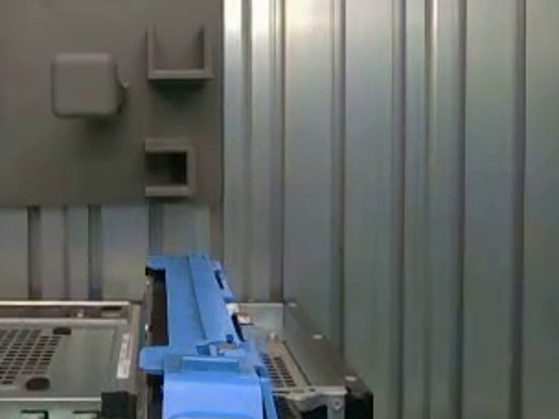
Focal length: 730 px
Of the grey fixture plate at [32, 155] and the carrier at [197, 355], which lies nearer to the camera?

the carrier

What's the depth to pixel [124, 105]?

17.9 in

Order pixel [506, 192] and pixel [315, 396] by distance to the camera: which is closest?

pixel [315, 396]

